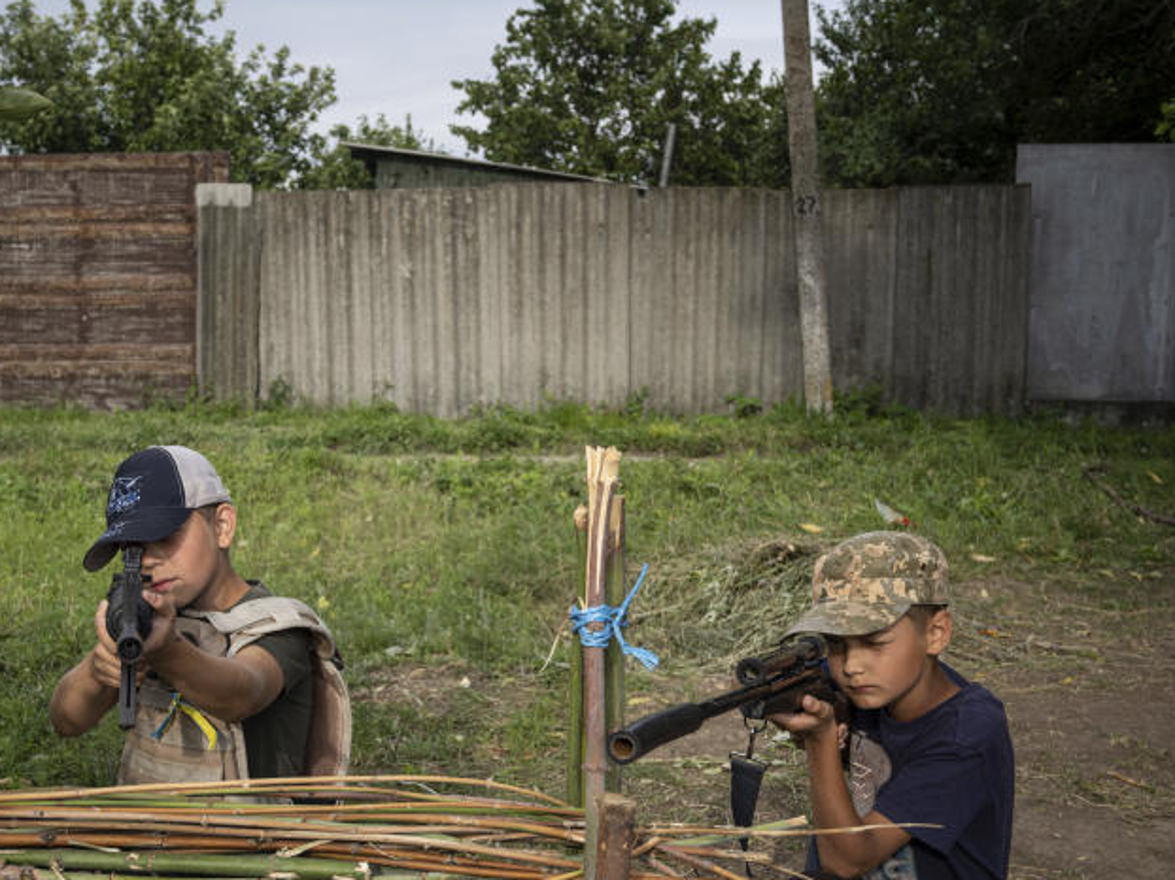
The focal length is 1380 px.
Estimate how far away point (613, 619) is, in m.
2.328
